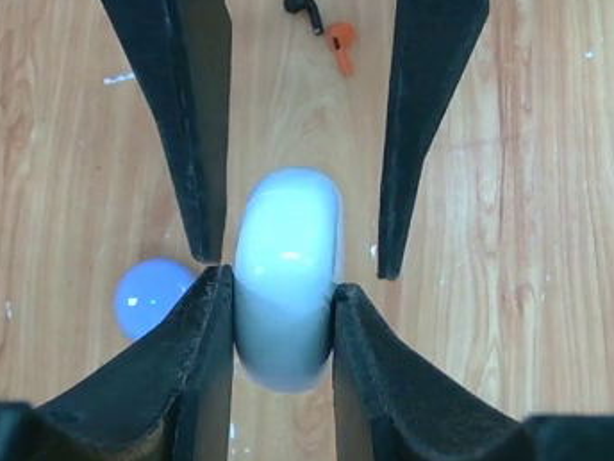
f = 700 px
Taking depth into account, the spot at pixel <482, 127> and the spot at pixel <227, 231> are 15.6 cm apart.
Seen from the camera, the spot at pixel <172, 104> lies at a depth of 14.3 cm.
From the lens, the spot at pixel <238, 13> is about 42.4 cm away.
